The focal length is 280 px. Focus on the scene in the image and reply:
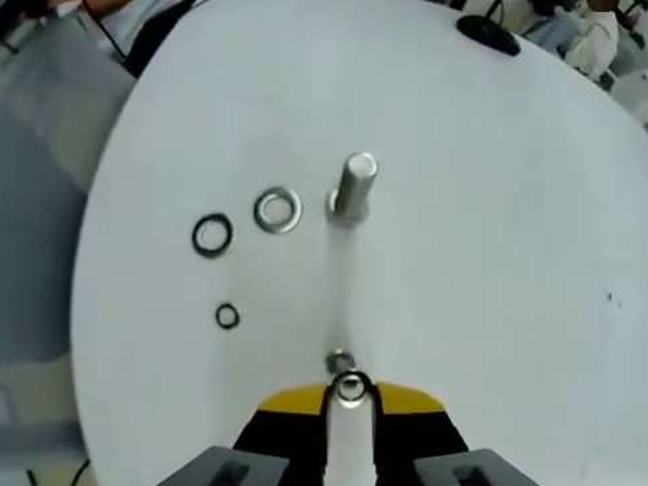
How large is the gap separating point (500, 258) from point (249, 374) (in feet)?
0.719

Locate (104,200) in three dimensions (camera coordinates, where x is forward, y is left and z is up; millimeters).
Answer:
(203, 205, 44)

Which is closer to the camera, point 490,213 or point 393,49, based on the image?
point 490,213

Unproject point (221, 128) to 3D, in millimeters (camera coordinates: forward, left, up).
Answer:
(223, 91, 101)

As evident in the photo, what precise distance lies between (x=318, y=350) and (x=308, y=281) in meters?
0.048

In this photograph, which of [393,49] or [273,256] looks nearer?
[273,256]

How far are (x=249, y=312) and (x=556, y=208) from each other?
31.4 centimetres

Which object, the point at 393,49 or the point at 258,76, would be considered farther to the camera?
the point at 393,49

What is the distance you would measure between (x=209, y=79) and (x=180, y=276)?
200mm

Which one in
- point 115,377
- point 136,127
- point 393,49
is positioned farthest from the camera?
point 393,49

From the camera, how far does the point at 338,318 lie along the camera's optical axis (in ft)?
0.618

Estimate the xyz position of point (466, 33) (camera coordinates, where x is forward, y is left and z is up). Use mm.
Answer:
(291, -200, 314)

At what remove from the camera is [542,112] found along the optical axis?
26.3 cm

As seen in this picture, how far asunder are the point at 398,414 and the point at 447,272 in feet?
0.473

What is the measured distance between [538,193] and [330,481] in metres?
0.326

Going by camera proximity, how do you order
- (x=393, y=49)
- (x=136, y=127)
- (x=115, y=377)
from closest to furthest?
(x=115, y=377) → (x=136, y=127) → (x=393, y=49)

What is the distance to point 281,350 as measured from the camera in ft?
0.594

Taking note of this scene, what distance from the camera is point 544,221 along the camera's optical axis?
219 millimetres

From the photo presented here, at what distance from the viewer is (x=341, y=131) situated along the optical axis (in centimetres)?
22.7

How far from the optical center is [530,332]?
0.191 m

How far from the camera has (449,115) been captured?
241 millimetres

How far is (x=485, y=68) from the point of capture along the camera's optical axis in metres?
0.272

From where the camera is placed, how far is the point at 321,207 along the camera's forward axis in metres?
0.208
